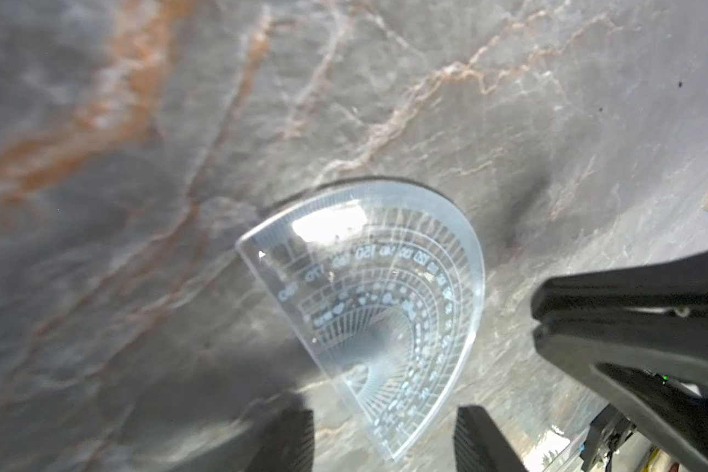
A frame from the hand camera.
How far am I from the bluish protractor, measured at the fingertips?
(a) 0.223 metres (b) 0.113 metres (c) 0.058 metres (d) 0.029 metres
d
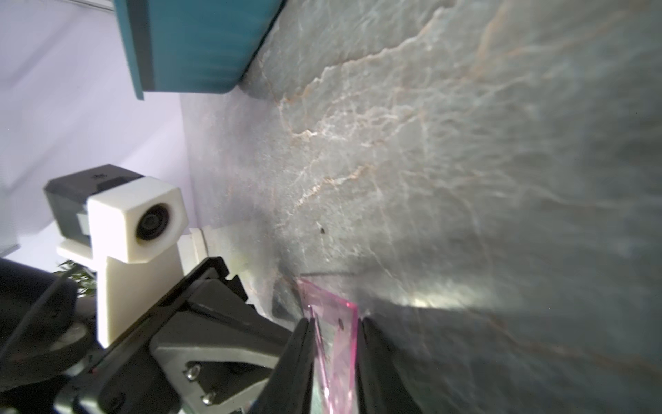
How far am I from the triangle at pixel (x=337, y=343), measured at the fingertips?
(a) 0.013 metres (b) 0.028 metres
b
